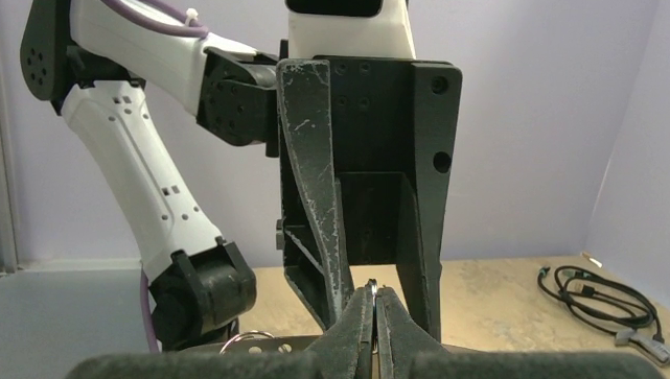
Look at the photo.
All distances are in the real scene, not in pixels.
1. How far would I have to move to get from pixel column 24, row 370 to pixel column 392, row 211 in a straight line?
47.1 cm.
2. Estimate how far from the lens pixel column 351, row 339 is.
9.3 cm.
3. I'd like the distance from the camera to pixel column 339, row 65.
19.4 cm.
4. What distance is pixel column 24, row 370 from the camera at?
48.8 cm.
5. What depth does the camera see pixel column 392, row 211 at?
21.6 cm.
